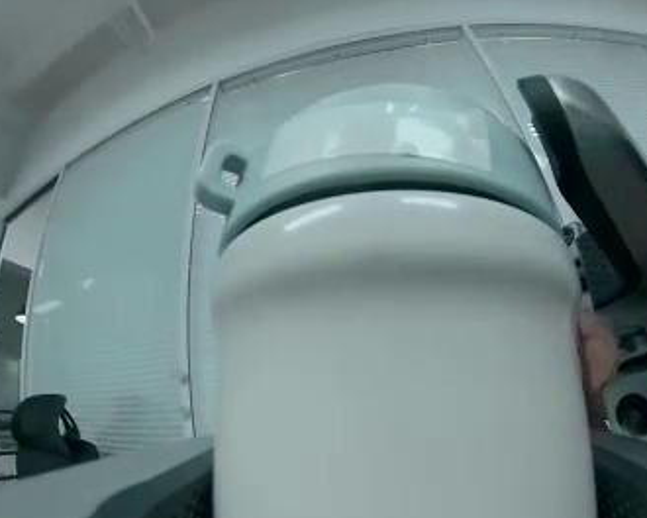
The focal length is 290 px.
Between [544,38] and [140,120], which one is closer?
[544,38]

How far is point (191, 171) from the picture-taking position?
1066mm

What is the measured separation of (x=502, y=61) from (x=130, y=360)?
5.366 ft

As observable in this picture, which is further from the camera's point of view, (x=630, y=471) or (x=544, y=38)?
(x=544, y=38)

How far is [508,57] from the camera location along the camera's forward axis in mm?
880

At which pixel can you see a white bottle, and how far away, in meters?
[406,464], 0.048 meters

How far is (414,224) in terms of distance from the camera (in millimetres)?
57

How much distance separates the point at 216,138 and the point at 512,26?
4.224ft

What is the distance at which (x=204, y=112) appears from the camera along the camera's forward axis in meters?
1.180

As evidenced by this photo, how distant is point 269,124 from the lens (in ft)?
3.473

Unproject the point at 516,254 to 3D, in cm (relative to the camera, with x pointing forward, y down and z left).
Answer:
(5.3, -0.2, -4.0)

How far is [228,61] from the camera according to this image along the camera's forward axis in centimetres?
126.8

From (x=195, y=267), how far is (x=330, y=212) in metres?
0.931

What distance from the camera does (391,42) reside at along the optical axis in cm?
105.9

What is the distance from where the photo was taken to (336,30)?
3.780 ft

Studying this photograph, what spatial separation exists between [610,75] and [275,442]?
4.980 ft

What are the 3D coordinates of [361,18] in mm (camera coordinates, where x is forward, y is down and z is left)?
(1150, -1076, -114)

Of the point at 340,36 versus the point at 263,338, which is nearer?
the point at 263,338
